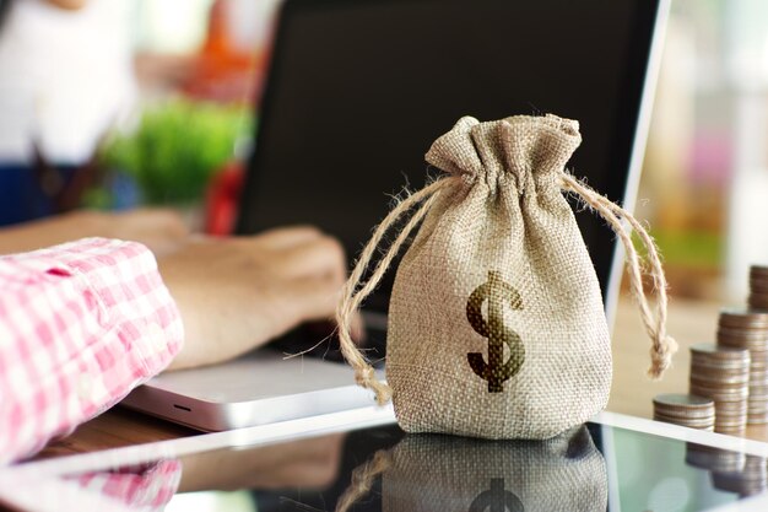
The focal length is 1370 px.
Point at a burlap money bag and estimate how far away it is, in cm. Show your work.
Location: (499, 290)
Opposite edges: (482, 435), (519, 118)
Span in pixels = √((519 − 482)² + (435 − 118)²) = 319 px
True span ≈ 12.9 cm
Distance from the camera = focal length × true span / span in pixels = 1370 × 12.9 / 319 = 55.4 cm
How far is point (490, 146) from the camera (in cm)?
56.3
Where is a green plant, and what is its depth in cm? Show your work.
Location: (178, 149)
Opposite edges: (107, 167), (250, 118)
Span in pixels = √((250 − 107)² + (167 − 118)²) = 151 px
True span ≈ 12.7 cm
Distance from the camera = focal length × true span / span in pixels = 1370 × 12.7 / 151 = 115.2 cm
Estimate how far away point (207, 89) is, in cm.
140.7
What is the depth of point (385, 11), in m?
0.960
